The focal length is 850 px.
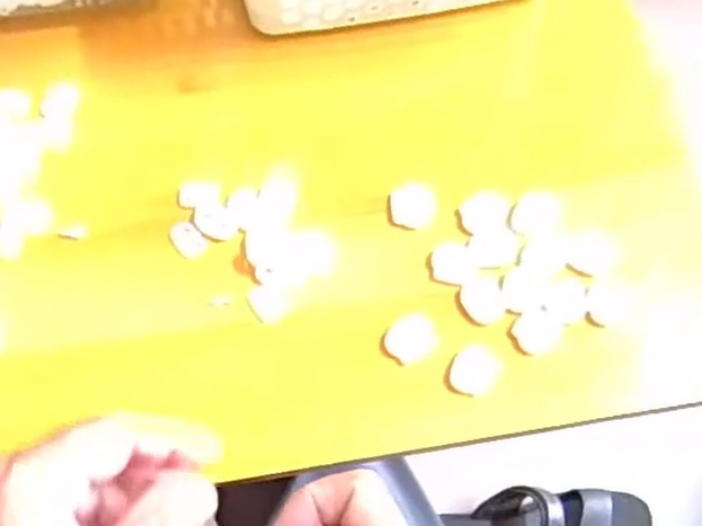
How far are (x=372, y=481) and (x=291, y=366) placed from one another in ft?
0.328

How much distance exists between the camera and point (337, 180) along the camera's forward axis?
0.445m

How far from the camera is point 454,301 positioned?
422mm

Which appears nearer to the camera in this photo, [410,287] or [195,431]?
[195,431]

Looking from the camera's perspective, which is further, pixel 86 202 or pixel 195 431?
pixel 86 202

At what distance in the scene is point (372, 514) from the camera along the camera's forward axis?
1.044ft

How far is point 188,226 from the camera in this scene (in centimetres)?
42.9

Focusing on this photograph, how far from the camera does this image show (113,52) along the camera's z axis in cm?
47.0

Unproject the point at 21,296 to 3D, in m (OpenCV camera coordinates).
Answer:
(-0.161, 0.017, 0.409)

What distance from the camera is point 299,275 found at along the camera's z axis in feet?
1.386

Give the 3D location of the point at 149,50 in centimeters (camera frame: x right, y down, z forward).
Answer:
(-11.1, -11.6, 47.3)

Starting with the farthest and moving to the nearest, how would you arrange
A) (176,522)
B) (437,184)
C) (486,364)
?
(437,184)
(486,364)
(176,522)

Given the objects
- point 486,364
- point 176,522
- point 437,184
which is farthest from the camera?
point 437,184

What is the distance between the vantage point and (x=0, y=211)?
419mm

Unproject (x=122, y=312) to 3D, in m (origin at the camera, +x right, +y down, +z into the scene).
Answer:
(-0.113, 0.024, 0.413)

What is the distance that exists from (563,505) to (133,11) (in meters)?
0.596

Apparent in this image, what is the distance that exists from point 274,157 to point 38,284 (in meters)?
0.135

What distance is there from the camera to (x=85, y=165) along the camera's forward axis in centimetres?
43.8

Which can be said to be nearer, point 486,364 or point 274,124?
point 486,364

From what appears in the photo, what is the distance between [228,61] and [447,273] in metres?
0.169

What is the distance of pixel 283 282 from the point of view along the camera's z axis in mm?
421

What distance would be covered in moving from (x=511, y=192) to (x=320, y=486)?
0.639ft

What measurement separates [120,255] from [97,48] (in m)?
0.125
